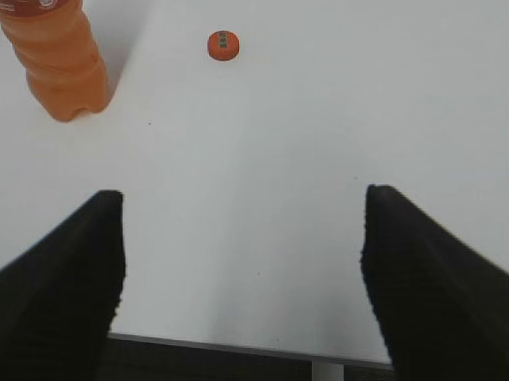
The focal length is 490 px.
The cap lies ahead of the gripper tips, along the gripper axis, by 34.2 centimeters.
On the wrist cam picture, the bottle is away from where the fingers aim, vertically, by 0.6 centimeters up.
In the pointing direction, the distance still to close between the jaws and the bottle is 22.8 centimeters.
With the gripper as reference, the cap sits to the left.
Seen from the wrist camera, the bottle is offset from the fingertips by 13.4 centimeters to the left.
